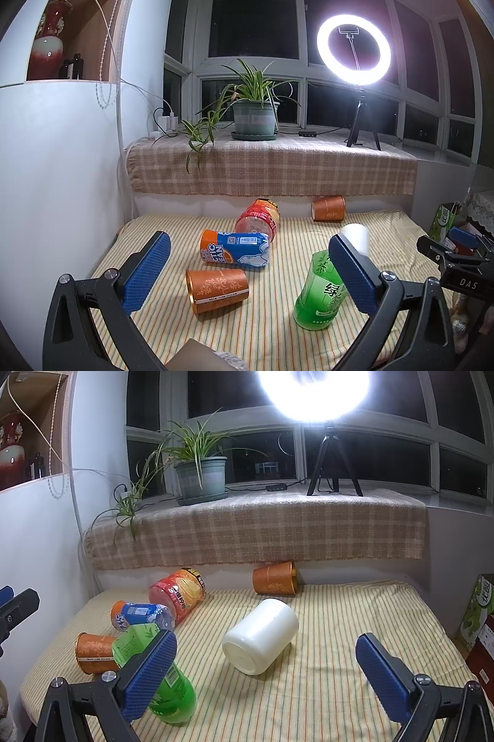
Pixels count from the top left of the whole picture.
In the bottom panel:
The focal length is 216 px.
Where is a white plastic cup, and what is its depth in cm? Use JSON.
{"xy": [261, 636], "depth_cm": 25.8}
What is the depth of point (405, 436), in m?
0.895
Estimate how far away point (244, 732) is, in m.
0.193
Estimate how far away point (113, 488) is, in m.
0.614
